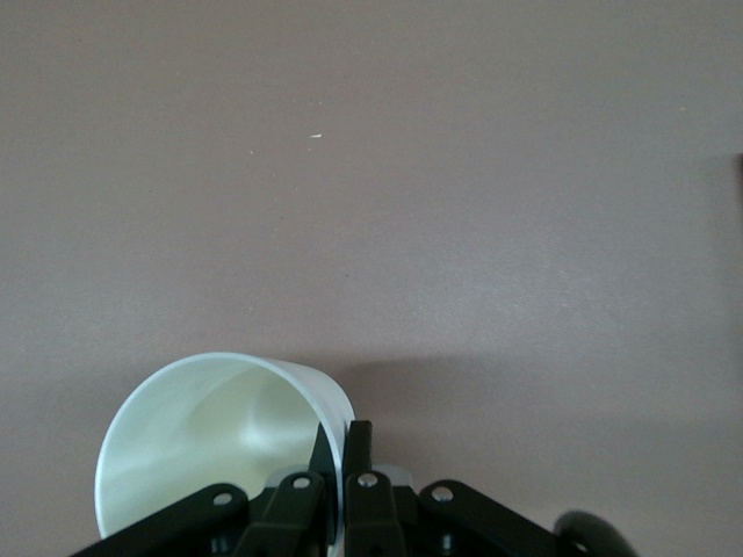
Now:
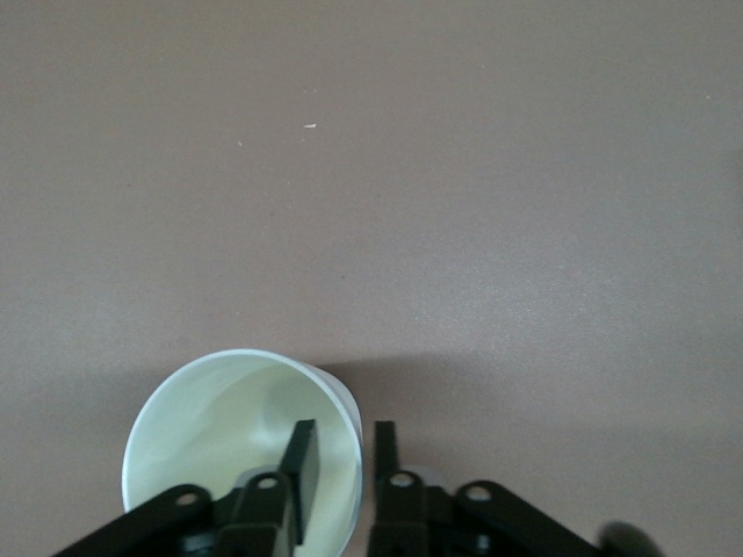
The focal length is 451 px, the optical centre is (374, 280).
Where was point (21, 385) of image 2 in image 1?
[55, 374]
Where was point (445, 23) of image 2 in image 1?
[440, 40]
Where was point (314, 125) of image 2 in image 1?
[319, 135]
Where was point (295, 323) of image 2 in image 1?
[303, 317]
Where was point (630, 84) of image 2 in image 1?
[612, 96]
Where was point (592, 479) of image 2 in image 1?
[572, 459]
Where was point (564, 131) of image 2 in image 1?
[550, 141]
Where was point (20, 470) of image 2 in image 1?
[56, 450]
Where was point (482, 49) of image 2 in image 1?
[474, 64]
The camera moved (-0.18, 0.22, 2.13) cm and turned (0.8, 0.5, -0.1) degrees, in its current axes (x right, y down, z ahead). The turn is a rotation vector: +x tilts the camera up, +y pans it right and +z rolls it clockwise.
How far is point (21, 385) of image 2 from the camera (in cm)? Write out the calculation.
Same point in image 1: (55, 374)
Lens distortion: small
Without the rotation = (55, 374) rotated by (-0.8, -0.5, 0.1) degrees = (48, 381)
Parallax in x = 48 - 21 = 27 px
Pixels from centre = 48 - 374 = -326 px
Depth = (focal length * move right - pixels from centre * move ahead) / parallax = (451 * (-0.18) - (-326) * 2.13) / 27 = (-81.18 - (-694.38)) / 27 = 613.2 / 27 = 22.7 cm
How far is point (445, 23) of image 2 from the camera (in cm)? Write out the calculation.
Same point in image 1: (440, 40)
Lens distortion: small
Without the rotation = (440, 40) rotated by (-0.8, -0.5, 0.1) degrees = (436, 48)
Parallax in y = 48 - 23 = 25 px
Pixels from centre = 48 - 280 = -232 px
Depth = (focal length * move down - pixels from centre * move ahead) / parallax = (451 * 0.22 - (-232) * 2.13) / 25 = (99.22 - (-494.16)) / 25 = 593.38 / 25 = 23.7 cm
